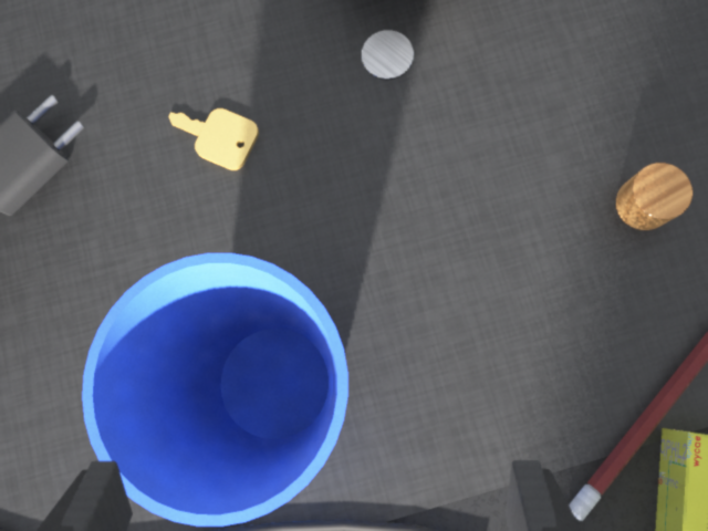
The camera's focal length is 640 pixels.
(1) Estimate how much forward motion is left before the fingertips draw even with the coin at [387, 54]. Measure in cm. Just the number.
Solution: 23.7
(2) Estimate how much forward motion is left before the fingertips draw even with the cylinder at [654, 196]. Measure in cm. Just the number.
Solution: 17.1
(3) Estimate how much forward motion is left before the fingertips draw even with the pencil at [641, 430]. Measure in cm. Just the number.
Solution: 11.9
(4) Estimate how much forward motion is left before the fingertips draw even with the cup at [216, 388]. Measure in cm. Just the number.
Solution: 13.0
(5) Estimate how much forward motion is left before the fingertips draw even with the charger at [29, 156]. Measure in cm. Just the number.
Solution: 19.4
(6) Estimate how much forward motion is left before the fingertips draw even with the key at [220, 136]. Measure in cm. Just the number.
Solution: 21.1
